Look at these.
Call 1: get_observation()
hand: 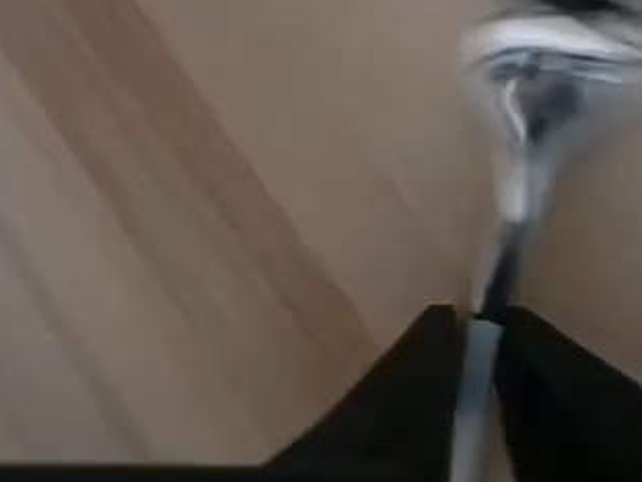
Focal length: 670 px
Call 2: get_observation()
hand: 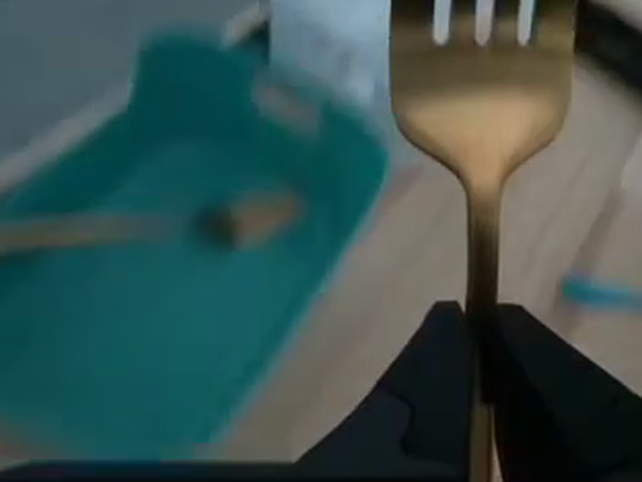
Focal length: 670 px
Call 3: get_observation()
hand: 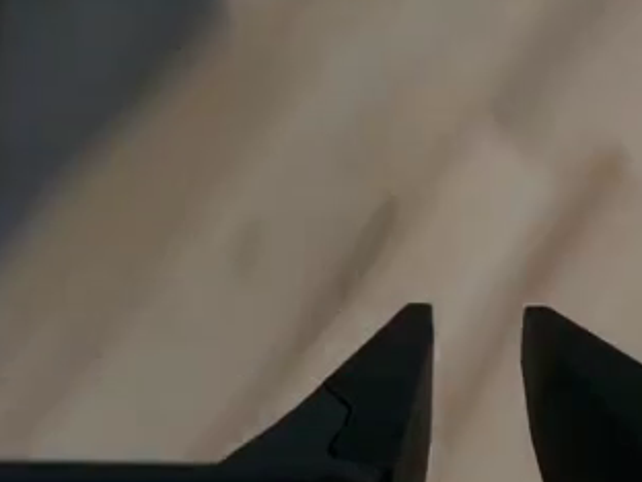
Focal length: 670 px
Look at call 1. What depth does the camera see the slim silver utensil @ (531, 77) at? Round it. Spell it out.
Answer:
eight centimetres
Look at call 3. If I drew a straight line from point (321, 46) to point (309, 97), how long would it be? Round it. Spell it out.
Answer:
two centimetres
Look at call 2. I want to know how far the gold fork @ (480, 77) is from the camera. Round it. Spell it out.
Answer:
eleven centimetres
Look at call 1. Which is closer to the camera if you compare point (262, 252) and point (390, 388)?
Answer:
point (390, 388)
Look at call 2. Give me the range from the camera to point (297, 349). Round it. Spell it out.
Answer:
thirty-six centimetres
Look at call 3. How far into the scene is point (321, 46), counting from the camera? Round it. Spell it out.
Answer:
twenty-eight centimetres
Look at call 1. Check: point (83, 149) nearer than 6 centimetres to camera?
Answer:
no
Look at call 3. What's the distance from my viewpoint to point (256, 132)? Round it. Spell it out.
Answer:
twenty-eight centimetres
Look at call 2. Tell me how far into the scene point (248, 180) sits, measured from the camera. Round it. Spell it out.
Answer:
forty centimetres
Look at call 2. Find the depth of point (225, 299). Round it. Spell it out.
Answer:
thirty-six centimetres
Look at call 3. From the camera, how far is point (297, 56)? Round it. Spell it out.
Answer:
twenty-eight centimetres
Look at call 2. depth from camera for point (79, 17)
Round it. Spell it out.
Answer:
one hundred sixty centimetres
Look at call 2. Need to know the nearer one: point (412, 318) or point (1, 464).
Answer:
point (1, 464)
